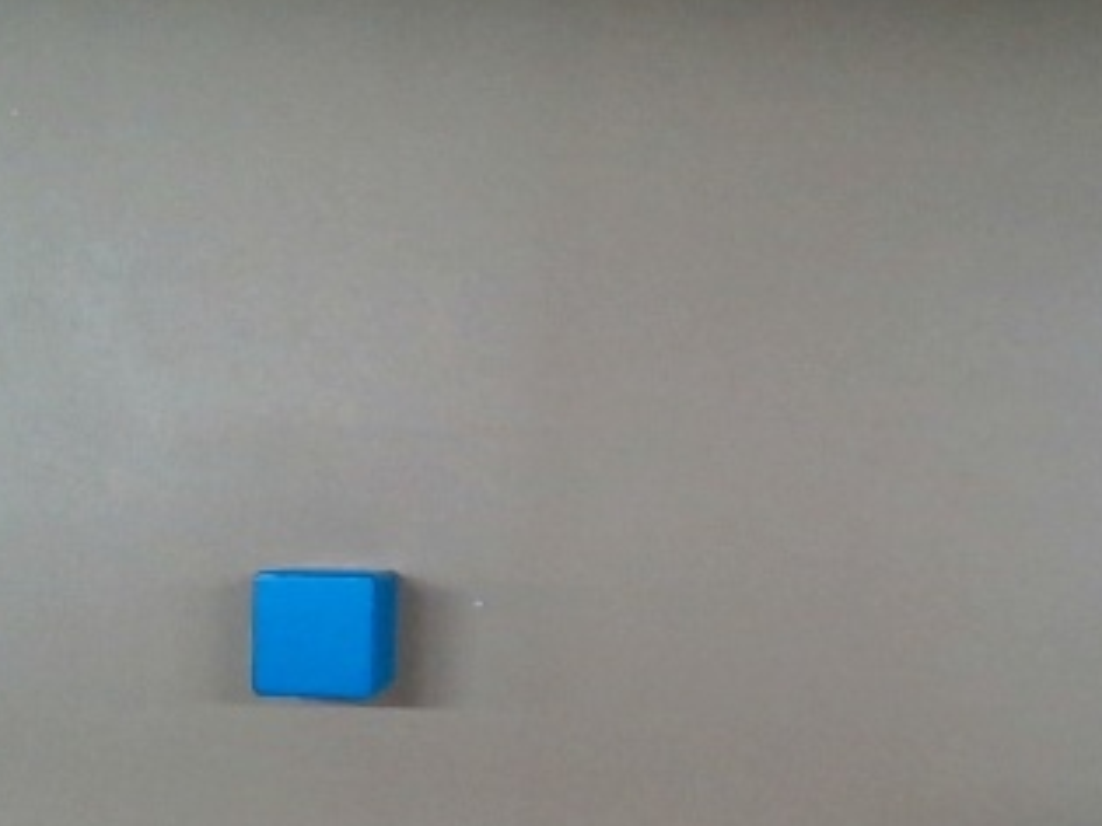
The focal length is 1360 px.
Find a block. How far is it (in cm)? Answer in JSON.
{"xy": [323, 628], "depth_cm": 53.6}
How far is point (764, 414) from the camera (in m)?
0.57
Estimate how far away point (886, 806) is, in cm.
57.8
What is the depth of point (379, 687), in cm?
54.5
